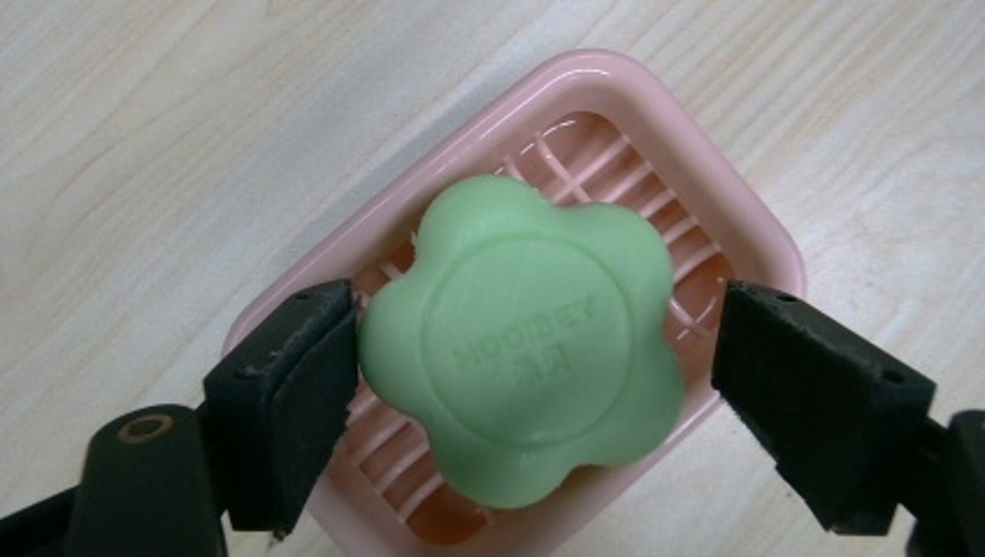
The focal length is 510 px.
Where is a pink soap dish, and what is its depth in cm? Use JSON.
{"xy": [586, 133], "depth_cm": 13.3}
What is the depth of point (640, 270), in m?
0.094
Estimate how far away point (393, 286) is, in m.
0.097
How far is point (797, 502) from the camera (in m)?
0.145
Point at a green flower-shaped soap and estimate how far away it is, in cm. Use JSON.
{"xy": [514, 351], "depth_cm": 9.1}
